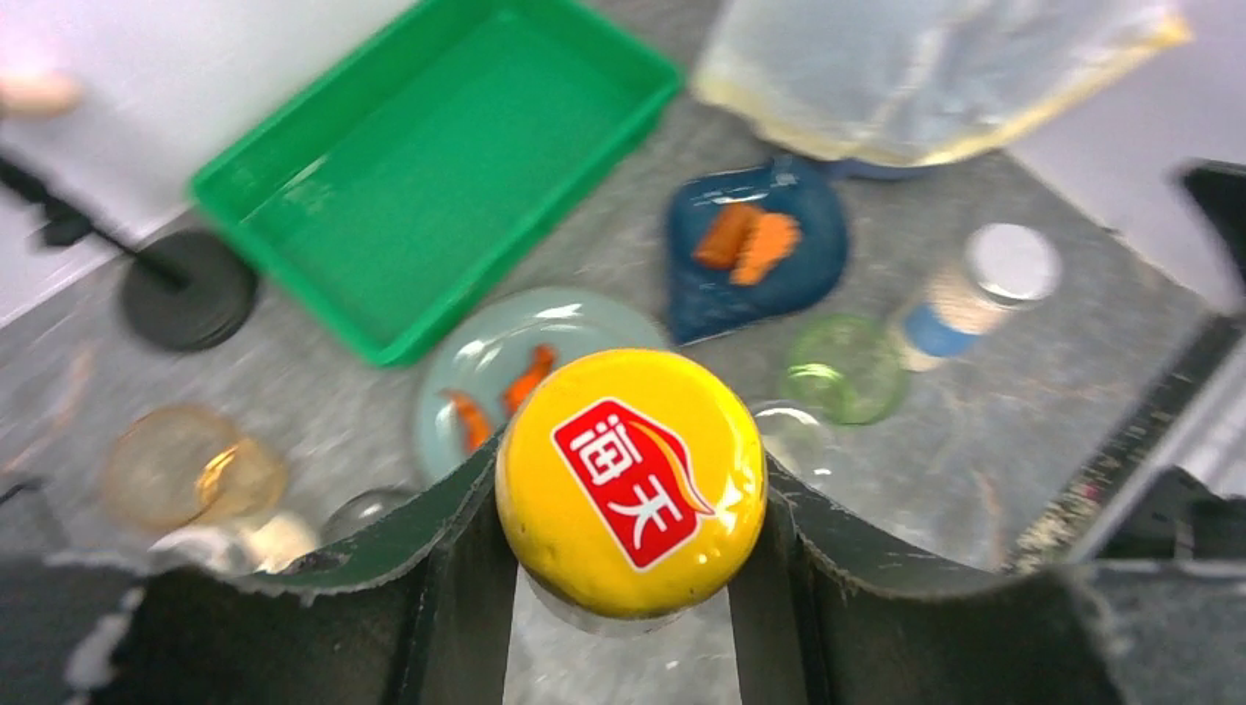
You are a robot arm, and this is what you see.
Farther one, the blue shell dish at (716, 307) or the yellow cap at (629, 456)?
the blue shell dish

Tell me how wide the silver lid at (1014, 268) is. A rough figure will do. Spell it out.
sixty-five millimetres

open gripper how much for the yellow cap at (629, 456)? A rough figure will do. Spell it out.
thirty-seven millimetres

Before I do anything, I need to know how wide the blue shell dish at (716, 307) is. A rough figure will do. Spell it out.
one hundred sixty-two millimetres

